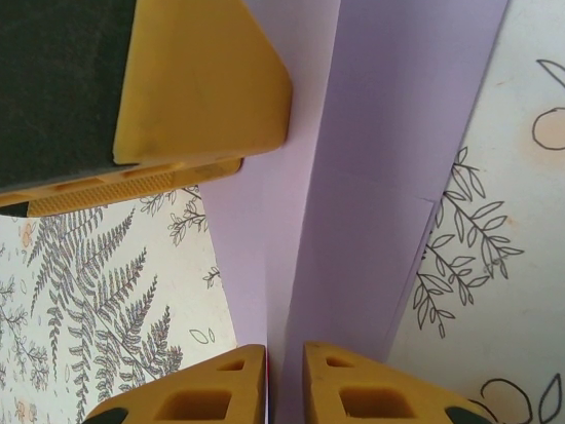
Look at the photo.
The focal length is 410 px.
Measured from the camera, the spot at 370,272 is 0.093 meters away.
Comparing the spot at 520,106 and the spot at 188,218, the smaller distance from the camera belongs to the spot at 520,106.
In the depth comparison of the spot at 544,87 and the spot at 211,265, the closer one is the spot at 544,87.
The estimated depth of the spot at 265,18 from the camera is 0.125 meters.
